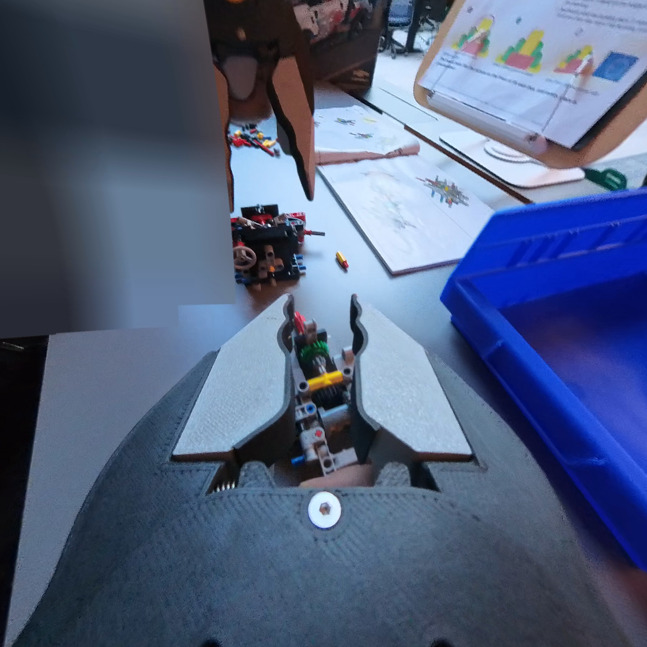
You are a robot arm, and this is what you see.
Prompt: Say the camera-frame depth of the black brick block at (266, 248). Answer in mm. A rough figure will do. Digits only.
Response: 245

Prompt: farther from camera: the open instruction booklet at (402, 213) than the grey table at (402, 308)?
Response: yes

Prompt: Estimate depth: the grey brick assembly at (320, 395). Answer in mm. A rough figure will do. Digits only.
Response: 183

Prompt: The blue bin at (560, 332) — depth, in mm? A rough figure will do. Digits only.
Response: 251

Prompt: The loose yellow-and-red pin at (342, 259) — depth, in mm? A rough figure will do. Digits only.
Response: 291

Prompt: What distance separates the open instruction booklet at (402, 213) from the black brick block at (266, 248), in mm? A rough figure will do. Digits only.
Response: 205

